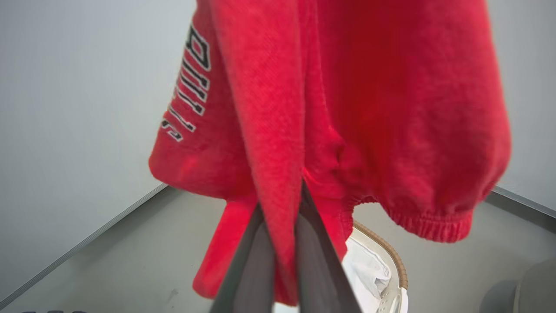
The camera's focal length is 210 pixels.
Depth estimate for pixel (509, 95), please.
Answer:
Roughly 39.1 cm.
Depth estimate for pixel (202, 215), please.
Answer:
Roughly 58.5 cm.
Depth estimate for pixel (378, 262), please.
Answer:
Roughly 35.5 cm.
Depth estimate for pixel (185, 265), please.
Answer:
Roughly 49.2 cm.
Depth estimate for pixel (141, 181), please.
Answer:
Roughly 52.3 cm.
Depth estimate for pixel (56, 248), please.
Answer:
Roughly 43.8 cm.
